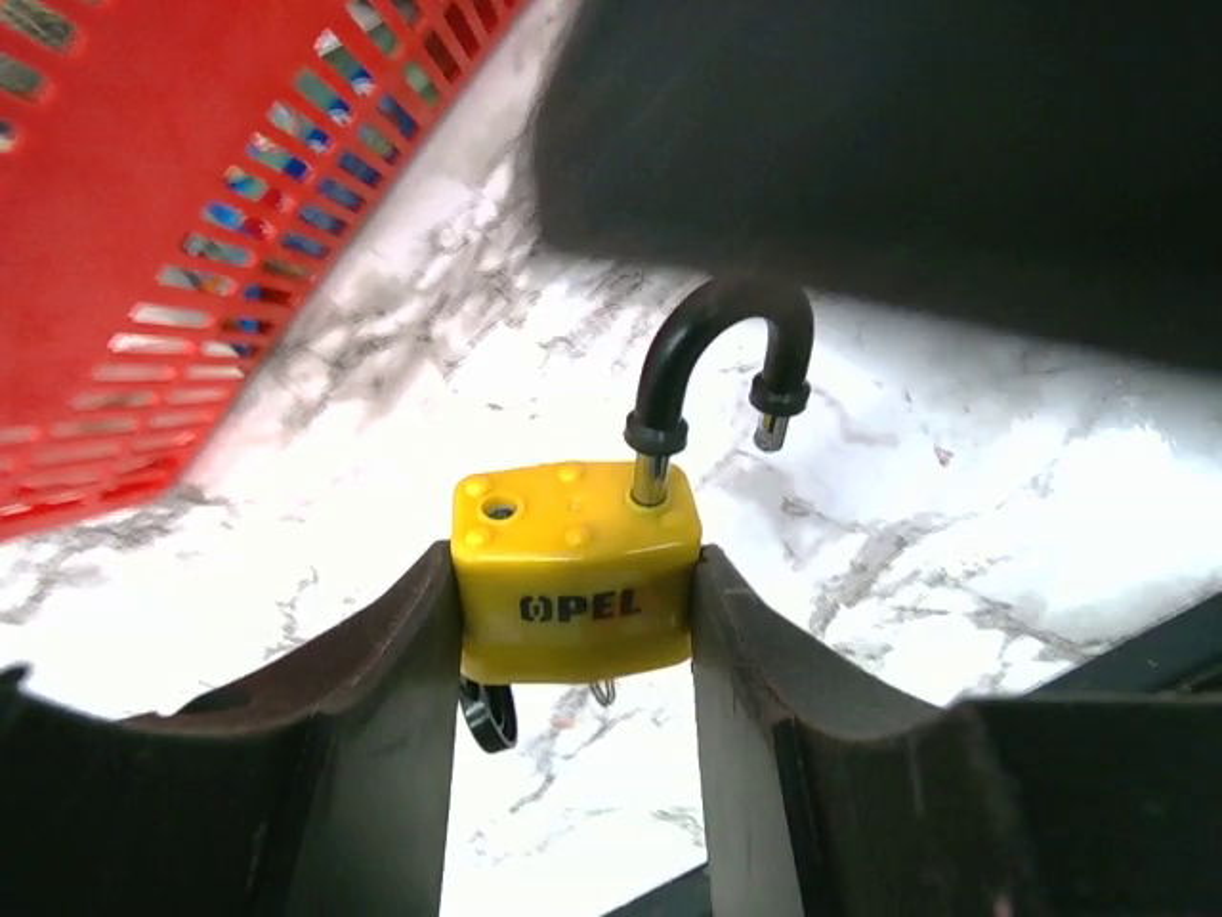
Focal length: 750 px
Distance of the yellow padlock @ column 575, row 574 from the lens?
Roughly 5.0 in
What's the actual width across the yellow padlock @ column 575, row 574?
Roughly 1.6 in
